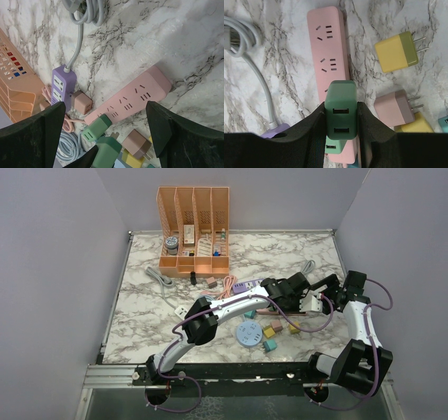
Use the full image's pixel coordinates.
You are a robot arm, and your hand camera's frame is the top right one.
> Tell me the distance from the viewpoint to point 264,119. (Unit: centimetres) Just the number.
31.8
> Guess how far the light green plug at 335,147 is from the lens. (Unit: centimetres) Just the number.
19.2
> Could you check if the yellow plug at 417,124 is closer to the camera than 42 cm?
yes
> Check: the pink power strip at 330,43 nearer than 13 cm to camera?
no
